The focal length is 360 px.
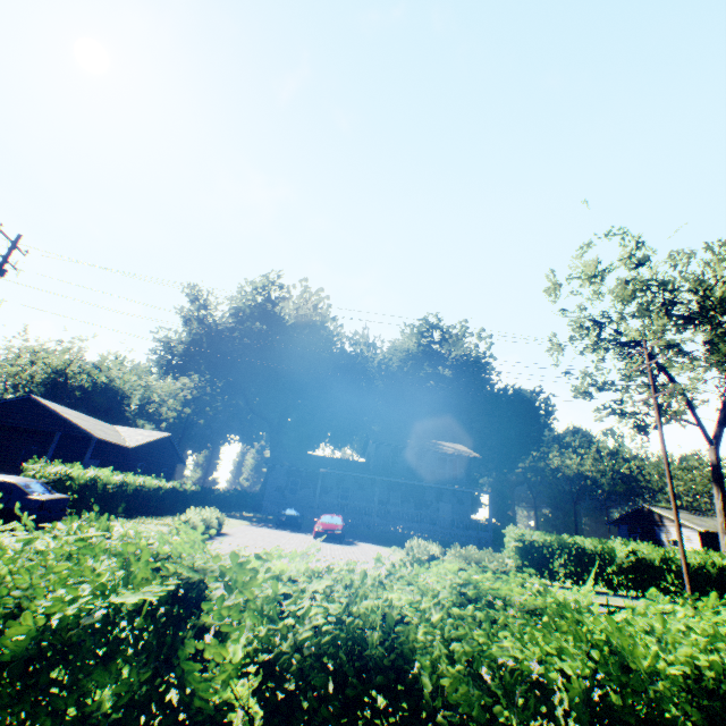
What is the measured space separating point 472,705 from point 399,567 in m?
1.11

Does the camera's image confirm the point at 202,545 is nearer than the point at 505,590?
Yes

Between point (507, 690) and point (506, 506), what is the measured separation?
83.2 m

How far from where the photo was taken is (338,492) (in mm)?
35562

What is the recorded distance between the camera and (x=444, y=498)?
36.3m

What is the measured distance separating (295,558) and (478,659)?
125 cm

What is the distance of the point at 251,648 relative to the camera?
60.2 inches

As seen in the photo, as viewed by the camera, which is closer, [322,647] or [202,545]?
[322,647]

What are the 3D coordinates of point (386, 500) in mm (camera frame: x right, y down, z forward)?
(2288, 13562, 35719)

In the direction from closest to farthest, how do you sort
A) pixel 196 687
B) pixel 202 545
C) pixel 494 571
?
pixel 196 687
pixel 202 545
pixel 494 571

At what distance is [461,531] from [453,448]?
10224mm

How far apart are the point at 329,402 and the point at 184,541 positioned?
163 feet

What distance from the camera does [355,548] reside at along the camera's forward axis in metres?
21.8

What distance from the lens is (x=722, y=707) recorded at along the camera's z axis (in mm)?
1600

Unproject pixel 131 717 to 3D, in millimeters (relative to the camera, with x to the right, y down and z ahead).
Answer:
(-1027, 1569, 1606)

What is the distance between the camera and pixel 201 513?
17750mm

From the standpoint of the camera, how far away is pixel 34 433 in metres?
29.3

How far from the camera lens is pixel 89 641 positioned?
1543 mm

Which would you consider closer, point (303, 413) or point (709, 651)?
point (709, 651)

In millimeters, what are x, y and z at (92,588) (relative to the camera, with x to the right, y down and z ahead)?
(-1273, 1059, 1708)

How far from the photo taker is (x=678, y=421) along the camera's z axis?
2447 centimetres

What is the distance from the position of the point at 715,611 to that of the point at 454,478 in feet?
121

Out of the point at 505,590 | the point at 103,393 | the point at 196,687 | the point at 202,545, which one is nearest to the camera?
the point at 196,687
